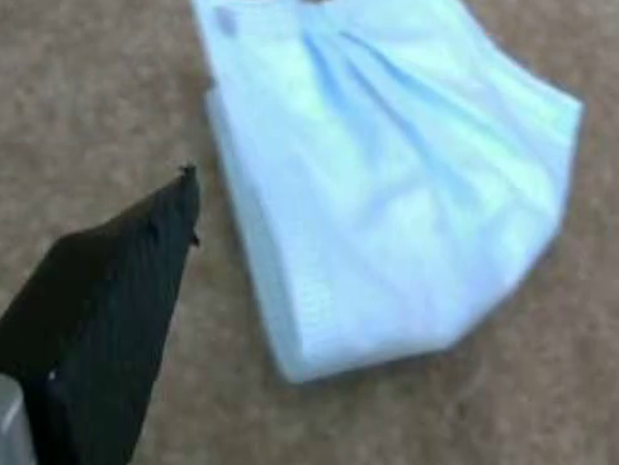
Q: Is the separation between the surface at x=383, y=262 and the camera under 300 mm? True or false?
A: true
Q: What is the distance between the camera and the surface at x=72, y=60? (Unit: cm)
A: 18.6
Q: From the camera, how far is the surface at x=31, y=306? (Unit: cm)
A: 8.8
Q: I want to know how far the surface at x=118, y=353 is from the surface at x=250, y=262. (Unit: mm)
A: 78
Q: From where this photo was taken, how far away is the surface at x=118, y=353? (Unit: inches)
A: 3.7
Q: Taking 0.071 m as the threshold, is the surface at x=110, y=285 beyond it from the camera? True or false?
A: true
